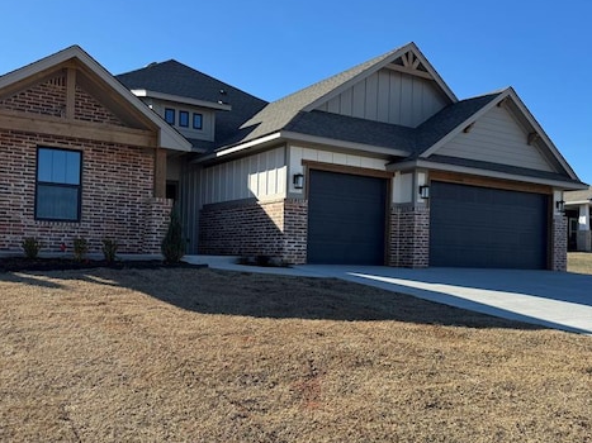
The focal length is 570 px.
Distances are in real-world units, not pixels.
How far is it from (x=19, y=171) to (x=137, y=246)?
286 cm

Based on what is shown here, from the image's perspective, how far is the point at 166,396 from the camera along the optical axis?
3965 millimetres

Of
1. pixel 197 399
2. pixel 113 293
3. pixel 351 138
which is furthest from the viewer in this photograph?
pixel 351 138

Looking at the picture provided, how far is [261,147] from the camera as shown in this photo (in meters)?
14.7

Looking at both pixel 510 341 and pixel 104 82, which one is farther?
pixel 104 82

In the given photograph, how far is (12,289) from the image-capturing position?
7608 mm

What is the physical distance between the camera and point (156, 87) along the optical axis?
17.5 meters

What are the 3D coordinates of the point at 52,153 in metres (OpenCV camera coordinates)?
(-5.15, -1.43, 12.06)

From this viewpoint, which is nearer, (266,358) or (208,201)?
(266,358)

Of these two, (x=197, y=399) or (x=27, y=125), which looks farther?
(x=27, y=125)

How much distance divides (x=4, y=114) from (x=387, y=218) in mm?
9551

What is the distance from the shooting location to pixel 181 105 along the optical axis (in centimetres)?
1775

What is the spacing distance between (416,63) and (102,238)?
10340 mm

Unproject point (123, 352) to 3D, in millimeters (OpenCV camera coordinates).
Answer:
(-1496, 1138, 4893)

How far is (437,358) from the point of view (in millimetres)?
4971

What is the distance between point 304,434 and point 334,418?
0.30 metres

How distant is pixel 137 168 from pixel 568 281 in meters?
10.4

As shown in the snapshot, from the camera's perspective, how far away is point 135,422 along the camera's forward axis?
3577 millimetres

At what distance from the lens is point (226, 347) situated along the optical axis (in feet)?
16.6

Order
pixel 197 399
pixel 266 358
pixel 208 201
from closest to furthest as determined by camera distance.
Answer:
pixel 197 399 → pixel 266 358 → pixel 208 201

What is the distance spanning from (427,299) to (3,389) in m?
6.22

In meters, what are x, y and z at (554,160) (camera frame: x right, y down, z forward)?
(7.98, -1.89, 17.99)

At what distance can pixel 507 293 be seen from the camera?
10299mm
